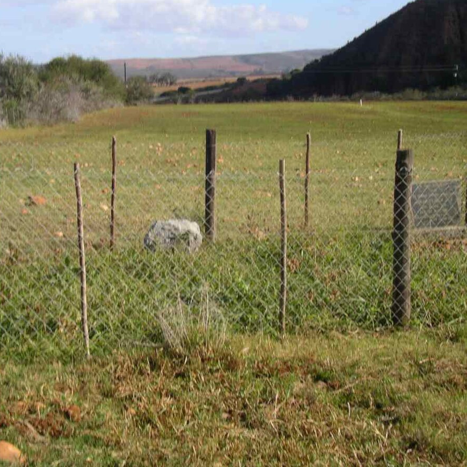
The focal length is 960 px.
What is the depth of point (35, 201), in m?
14.58
